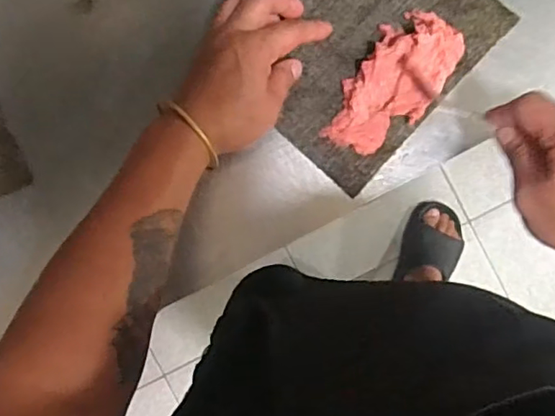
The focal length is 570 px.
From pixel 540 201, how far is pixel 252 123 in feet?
0.710

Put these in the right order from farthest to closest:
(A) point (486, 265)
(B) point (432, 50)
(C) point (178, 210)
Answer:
1. (A) point (486, 265)
2. (B) point (432, 50)
3. (C) point (178, 210)

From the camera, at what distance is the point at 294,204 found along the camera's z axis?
0.510 meters

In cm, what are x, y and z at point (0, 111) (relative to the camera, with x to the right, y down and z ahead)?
(-25.3, -8.7, 50.9)

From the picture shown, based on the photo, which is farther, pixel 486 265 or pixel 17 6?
pixel 486 265

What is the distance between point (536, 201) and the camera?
402 millimetres

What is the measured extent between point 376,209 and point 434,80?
852mm

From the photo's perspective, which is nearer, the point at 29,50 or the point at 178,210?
the point at 178,210

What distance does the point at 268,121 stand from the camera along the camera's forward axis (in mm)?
469

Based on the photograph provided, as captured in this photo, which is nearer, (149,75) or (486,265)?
(149,75)

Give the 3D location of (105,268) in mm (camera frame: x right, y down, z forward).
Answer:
(-115, 40, 369)

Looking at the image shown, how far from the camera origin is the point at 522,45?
0.513 metres

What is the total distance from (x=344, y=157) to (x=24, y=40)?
0.303 metres

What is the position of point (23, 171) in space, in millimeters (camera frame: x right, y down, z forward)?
(-234, -33, 510)

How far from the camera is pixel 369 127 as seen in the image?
495 millimetres

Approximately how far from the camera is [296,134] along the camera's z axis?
1.666 feet

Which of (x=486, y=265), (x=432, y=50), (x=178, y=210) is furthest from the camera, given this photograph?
(x=486, y=265)

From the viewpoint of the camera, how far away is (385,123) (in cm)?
49.4

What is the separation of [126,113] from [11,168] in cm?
11.7

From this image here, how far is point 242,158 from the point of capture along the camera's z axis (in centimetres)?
51.1

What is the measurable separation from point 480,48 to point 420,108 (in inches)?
2.81

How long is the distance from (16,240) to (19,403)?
24.7cm

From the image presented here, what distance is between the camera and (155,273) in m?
0.385
